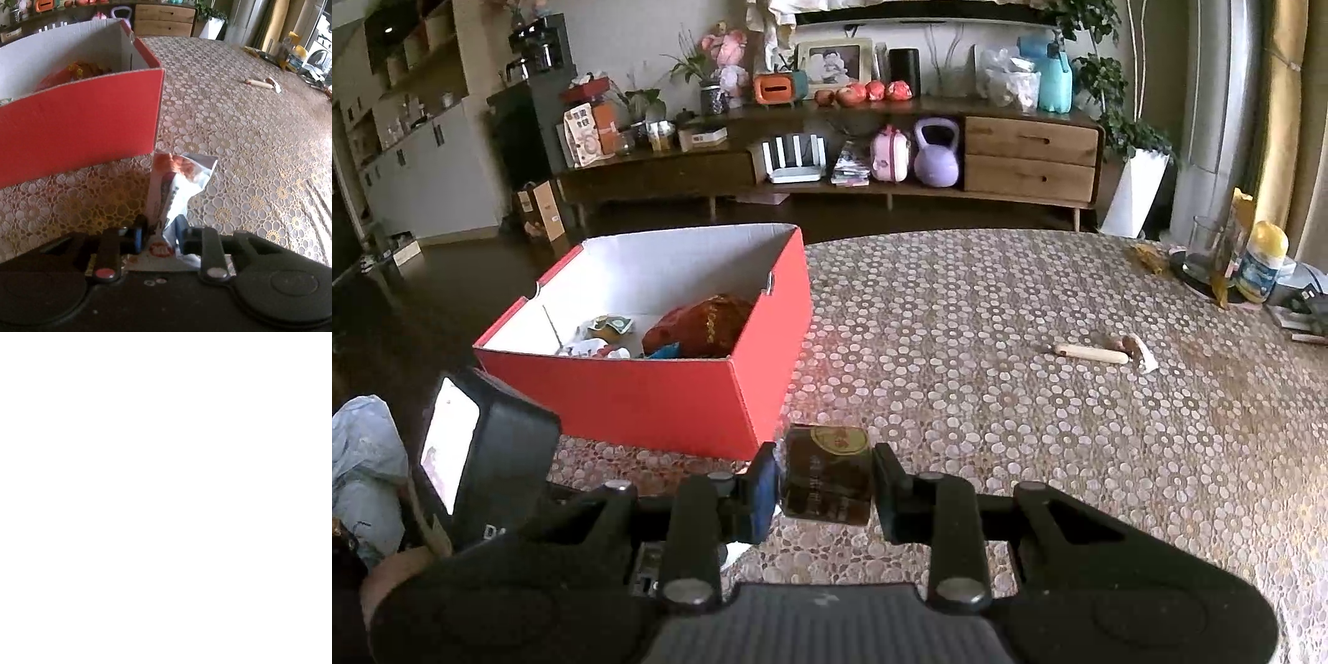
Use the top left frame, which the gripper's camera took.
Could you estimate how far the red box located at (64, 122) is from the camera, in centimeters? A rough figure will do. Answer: 14 centimeters.
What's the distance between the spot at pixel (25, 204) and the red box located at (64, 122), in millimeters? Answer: 108 millimeters.
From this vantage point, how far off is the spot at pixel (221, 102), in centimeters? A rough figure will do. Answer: 31 centimeters.
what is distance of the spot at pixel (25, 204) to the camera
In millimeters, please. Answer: 163 millimeters.
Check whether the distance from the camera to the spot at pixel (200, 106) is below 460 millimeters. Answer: Yes.
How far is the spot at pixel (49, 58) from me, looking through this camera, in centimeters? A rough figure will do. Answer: 24 centimeters.
